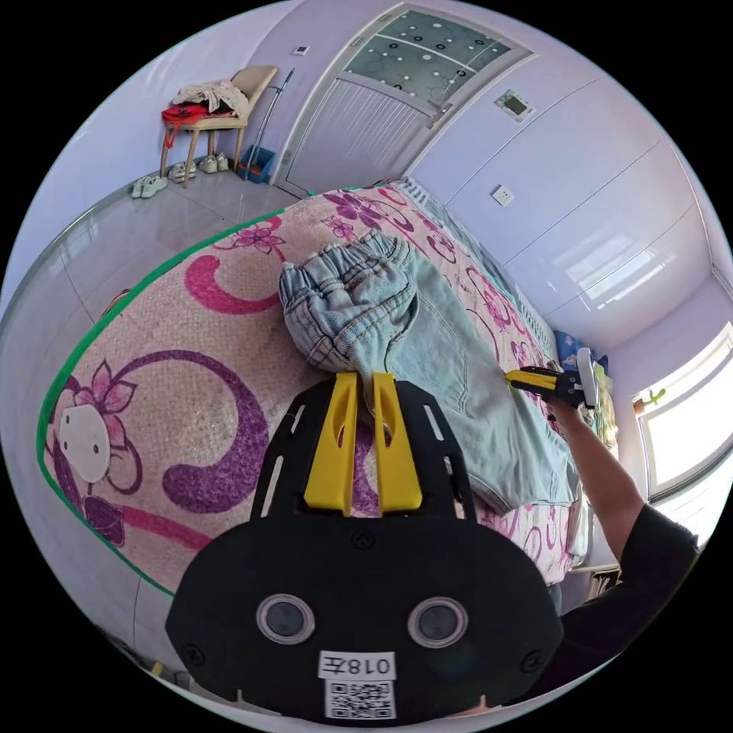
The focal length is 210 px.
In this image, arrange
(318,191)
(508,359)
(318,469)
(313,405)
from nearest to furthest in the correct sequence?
(318,469) < (313,405) < (508,359) < (318,191)

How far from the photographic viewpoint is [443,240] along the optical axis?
2.174 feet

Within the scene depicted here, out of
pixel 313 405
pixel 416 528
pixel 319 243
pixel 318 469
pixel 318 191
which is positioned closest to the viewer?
pixel 416 528

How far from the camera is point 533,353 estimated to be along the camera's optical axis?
768 millimetres

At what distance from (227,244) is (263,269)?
6.6 cm

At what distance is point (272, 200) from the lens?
1176 millimetres

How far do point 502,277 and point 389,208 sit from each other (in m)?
0.86

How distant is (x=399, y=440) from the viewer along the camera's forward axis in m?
0.08

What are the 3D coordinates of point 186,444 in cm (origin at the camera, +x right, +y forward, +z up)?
(-13.8, 12.1, -5.4)

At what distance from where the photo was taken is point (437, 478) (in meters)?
0.07

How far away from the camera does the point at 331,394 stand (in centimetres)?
10.5

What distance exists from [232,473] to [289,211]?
0.39m

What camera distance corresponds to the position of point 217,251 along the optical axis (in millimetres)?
190

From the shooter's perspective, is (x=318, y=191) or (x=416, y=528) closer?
(x=416, y=528)

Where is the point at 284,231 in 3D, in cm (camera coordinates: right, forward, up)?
(-12.4, 25.9, 20.6)

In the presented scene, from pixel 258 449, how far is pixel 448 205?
157.5 centimetres

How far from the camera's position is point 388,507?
6.1 centimetres

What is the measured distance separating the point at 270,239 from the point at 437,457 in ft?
1.03

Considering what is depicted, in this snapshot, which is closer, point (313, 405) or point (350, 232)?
point (313, 405)

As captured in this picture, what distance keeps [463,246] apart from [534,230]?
732 mm

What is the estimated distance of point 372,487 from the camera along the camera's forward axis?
188 mm

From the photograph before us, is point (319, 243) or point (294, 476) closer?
point (294, 476)

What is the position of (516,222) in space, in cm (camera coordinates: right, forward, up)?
(94.4, 97.3, 96.2)
